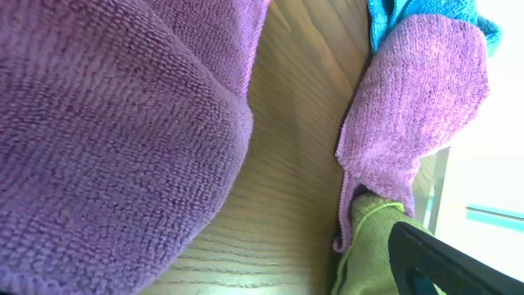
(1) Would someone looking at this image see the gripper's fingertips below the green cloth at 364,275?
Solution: no
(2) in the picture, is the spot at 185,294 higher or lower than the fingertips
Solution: lower
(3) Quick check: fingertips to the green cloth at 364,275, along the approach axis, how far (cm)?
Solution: 7.3
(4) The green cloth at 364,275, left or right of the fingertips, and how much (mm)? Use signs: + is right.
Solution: 81
